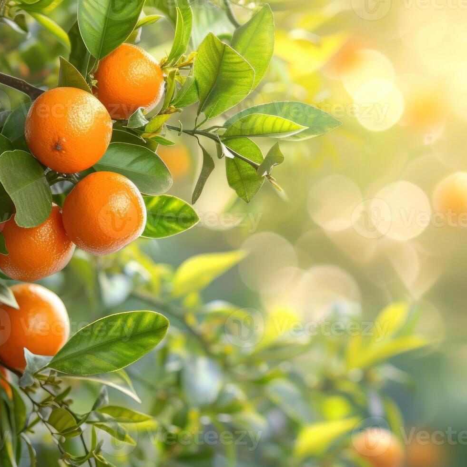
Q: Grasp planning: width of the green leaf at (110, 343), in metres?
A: Approximately 0.039m
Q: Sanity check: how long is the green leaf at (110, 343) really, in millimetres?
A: Approximately 92mm
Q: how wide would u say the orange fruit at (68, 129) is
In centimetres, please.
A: Approximately 5.5cm
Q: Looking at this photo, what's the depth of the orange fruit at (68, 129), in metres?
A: Approximately 0.474m
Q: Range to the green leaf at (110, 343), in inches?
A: Approximately 22.4in
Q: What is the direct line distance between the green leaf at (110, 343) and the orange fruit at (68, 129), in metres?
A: Approximately 0.171m
